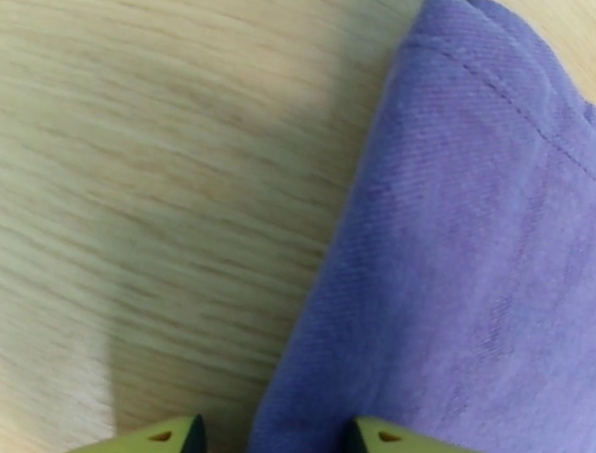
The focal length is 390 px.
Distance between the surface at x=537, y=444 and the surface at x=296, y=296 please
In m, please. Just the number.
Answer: 0.13
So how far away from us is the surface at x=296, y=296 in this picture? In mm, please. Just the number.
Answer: 92
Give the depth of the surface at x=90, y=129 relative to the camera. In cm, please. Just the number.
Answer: 8
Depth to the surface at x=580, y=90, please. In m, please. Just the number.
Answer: 0.12
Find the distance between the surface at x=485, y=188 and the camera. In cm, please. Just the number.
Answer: 9
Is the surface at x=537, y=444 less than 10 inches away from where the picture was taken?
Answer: Yes.
